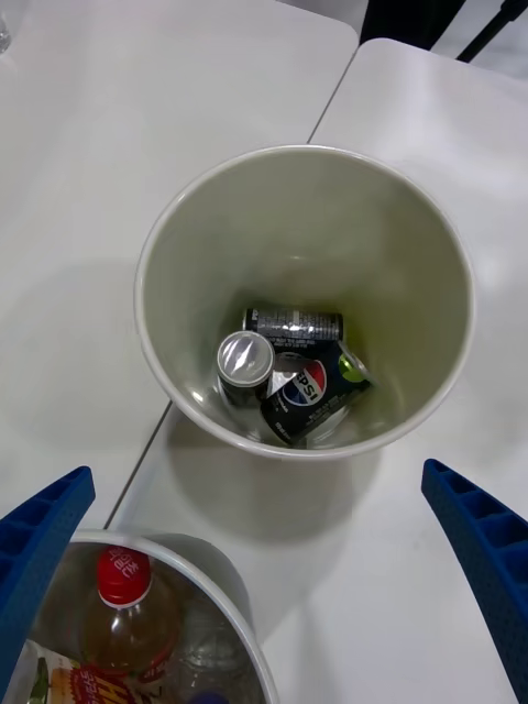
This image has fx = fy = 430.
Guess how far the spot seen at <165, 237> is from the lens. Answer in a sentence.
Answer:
The camera depth at the spot seen at <165, 237> is 280 mm.
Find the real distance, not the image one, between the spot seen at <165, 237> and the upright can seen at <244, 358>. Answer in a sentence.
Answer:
Going straight from the spot seen at <165, 237> to the upright can seen at <244, 358> covers 124 mm.
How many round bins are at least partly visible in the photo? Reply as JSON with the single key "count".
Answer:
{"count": 2}
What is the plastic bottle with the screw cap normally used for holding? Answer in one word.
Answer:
Drinks
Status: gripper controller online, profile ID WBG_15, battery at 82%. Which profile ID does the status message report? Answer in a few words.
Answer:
WBG_15
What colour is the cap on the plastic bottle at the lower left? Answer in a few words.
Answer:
Bright red
